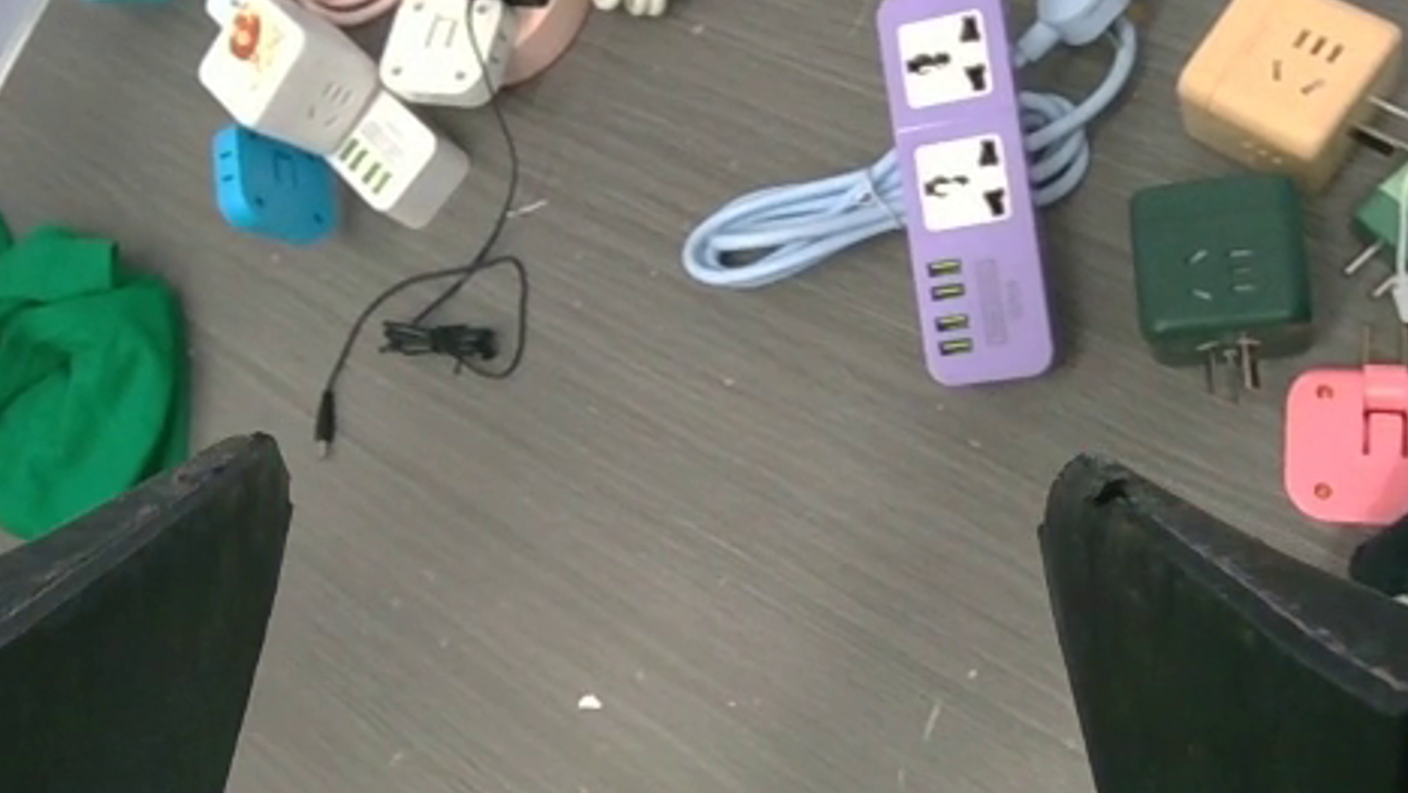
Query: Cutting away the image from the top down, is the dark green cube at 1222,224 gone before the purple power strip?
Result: no
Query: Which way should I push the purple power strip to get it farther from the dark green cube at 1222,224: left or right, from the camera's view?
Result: left
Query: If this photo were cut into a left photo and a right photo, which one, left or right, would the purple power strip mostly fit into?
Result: right
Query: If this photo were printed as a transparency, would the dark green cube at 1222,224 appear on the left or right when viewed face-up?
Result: right
